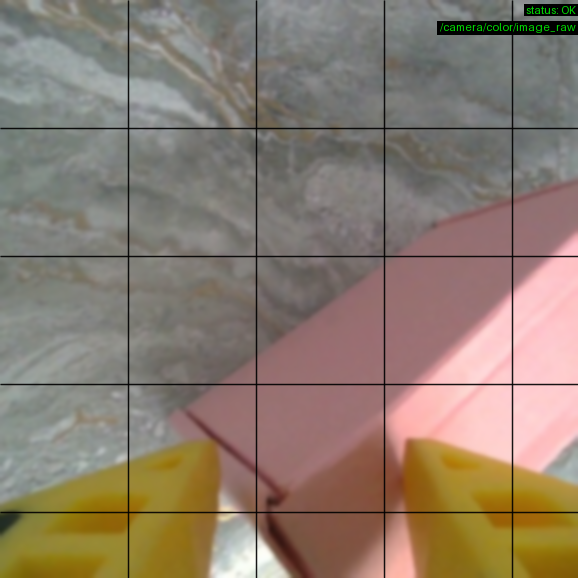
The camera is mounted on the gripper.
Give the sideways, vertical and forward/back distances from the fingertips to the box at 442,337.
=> 3.1 cm to the right; 1.4 cm up; 2.7 cm forward
